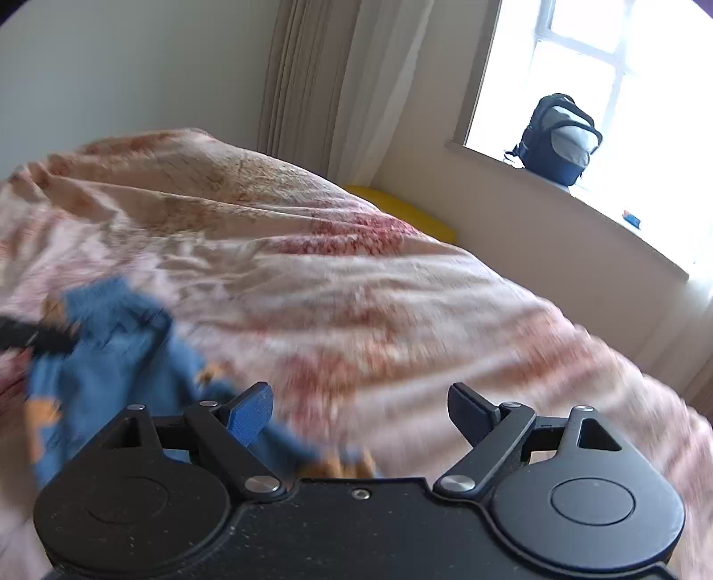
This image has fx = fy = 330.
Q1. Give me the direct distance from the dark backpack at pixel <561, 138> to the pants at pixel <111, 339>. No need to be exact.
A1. 1.61 meters

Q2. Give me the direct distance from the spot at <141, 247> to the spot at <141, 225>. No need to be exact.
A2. 0.07 meters

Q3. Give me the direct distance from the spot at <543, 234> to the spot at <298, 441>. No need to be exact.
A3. 1.44 meters

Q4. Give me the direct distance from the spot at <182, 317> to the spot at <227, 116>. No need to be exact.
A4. 2.02 meters

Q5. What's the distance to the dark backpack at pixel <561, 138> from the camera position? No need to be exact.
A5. 1.13 meters

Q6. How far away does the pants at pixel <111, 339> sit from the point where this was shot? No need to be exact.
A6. 0.22 meters

